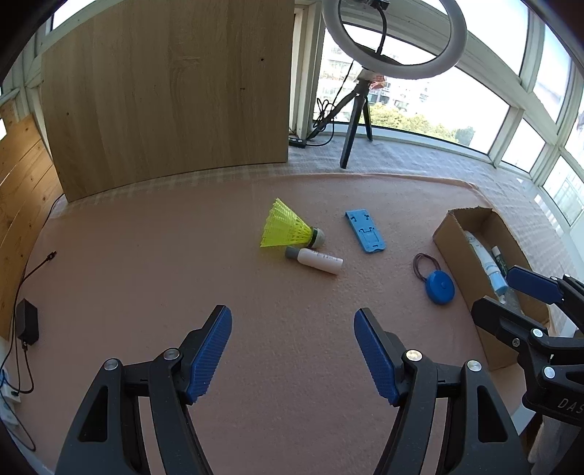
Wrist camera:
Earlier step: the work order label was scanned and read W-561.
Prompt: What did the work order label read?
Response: The work order label read W-561.

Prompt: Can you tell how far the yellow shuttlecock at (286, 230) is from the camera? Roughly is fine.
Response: 265 mm

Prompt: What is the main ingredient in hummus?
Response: Chickpeas

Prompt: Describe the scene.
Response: A table covered with a pinkish cloth stands beside large windows, with a few small objects spread on it and an open box of items at the right. A ring light and a small black tripod are at the back near a wooden panel. Black and blue robot grippers reach in from the bottom and right.

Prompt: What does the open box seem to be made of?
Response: Brown cardboard

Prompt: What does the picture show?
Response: Robot grippers are poised over a cloth-covered table holding a few small objects and an open box near some windows.

